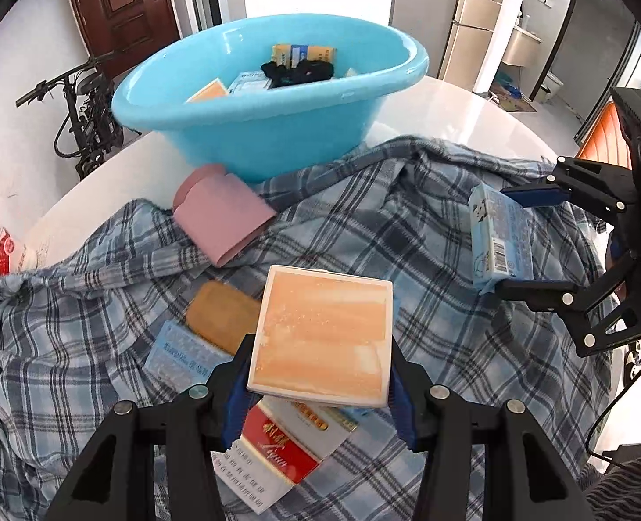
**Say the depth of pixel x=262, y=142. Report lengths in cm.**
18.0cm

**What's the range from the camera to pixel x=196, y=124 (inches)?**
5.0in

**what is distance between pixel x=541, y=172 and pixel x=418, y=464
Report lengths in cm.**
32.4cm

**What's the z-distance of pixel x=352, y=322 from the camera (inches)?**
3.8in

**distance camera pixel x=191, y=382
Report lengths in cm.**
15.0cm

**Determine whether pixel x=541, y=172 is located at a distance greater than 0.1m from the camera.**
yes

